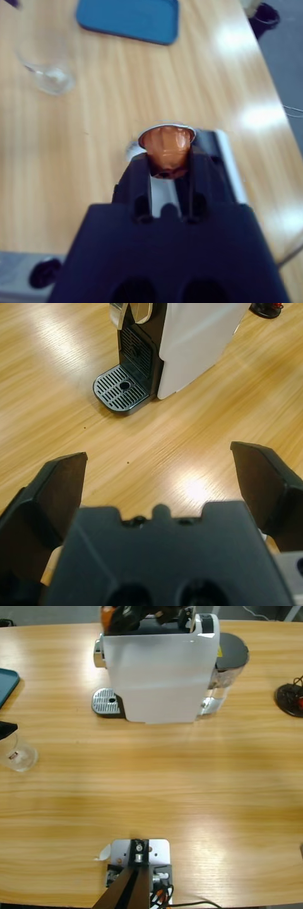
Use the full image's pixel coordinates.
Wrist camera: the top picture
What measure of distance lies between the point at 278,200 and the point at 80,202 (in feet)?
1.325

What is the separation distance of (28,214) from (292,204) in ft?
1.699

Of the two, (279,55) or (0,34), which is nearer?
(0,34)

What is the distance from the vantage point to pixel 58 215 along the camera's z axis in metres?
0.323

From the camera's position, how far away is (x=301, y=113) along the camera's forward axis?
1424 millimetres

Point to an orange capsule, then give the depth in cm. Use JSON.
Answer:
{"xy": [166, 147], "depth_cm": 10.5}

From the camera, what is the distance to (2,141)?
34.9 centimetres

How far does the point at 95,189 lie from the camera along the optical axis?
34.4 cm

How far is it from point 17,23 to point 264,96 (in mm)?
593

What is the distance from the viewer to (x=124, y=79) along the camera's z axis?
1.387 ft

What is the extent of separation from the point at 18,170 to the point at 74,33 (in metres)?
0.317

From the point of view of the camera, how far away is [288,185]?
1.303ft

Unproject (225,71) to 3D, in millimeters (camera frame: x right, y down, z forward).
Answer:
(188, -204, 471)

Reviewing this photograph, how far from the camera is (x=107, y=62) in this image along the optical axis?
430 mm

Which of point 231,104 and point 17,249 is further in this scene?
point 231,104

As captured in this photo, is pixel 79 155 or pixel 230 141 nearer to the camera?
pixel 79 155

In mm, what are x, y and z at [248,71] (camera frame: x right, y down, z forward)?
(255, -212, 482)

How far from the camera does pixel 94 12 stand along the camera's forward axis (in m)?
0.460
